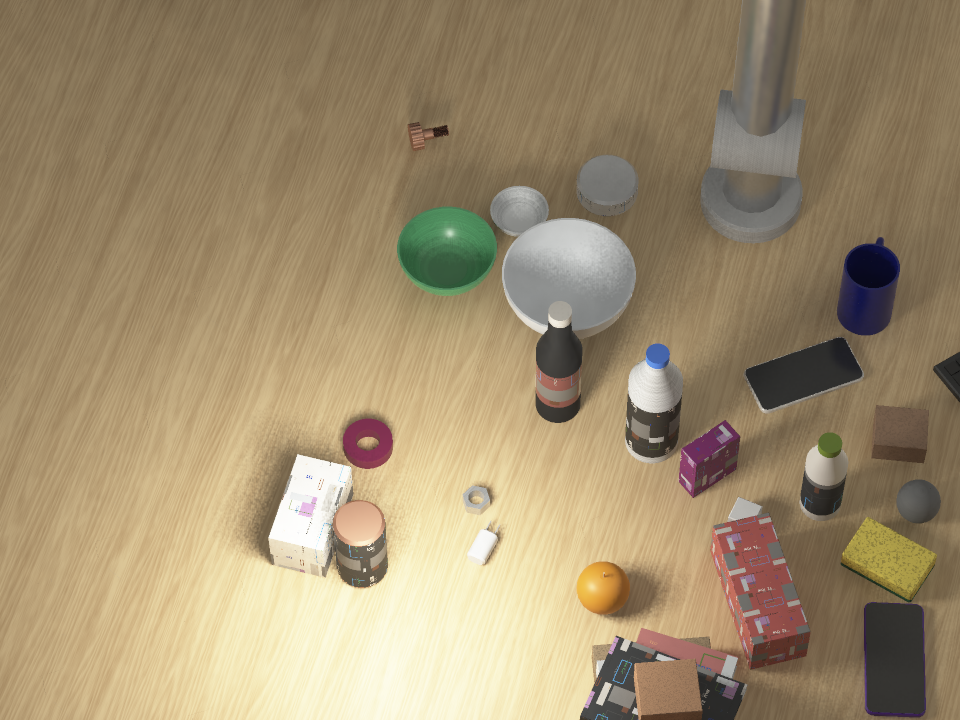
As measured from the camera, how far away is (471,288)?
4354 millimetres

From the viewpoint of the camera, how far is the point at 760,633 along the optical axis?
13.282 ft

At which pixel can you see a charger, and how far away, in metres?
(483, 545), 4.172 metres

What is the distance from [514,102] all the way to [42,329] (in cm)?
73.9

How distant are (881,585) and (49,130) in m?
1.331

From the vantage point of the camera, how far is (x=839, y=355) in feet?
14.211

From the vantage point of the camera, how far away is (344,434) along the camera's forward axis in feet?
13.983

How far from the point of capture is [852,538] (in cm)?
416.6

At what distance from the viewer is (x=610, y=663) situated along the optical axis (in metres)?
3.985

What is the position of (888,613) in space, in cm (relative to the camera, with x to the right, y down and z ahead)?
(52.0, 32.3, 413.1)

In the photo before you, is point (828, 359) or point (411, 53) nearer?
point (828, 359)

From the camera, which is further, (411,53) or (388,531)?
(411,53)

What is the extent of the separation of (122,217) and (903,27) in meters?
1.142

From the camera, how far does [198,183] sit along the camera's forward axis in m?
4.494

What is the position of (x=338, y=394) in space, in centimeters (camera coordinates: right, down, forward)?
(-18.8, 4.6, 431.6)

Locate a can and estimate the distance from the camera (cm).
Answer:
(360, 543), 406.3 cm

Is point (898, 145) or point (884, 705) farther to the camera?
point (898, 145)

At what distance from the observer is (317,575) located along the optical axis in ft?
13.692

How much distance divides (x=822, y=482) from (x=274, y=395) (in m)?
0.743
